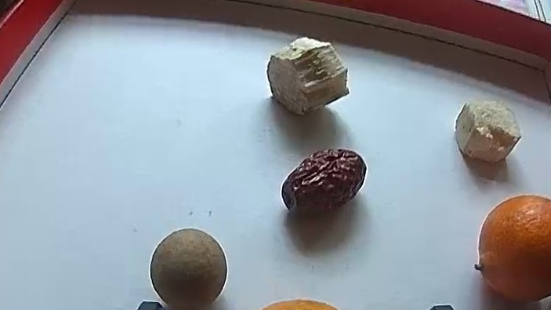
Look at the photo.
Say the depth of the round brown fruit at 189,261. Give it in metres. No need to be exact. Answer: 0.13
To pick up the round brown fruit at 189,261, how wide is it across in metres? No need to be exact. Answer: 0.02
How far off is the large beige chunk at 306,74 from the round brown fruit at 189,261 in metres? No need to be exact. Answer: 0.08
Estimate the distance between the camera and the large beige chunk at 306,74. Give it in metres. No need to be exact. Answer: 0.17
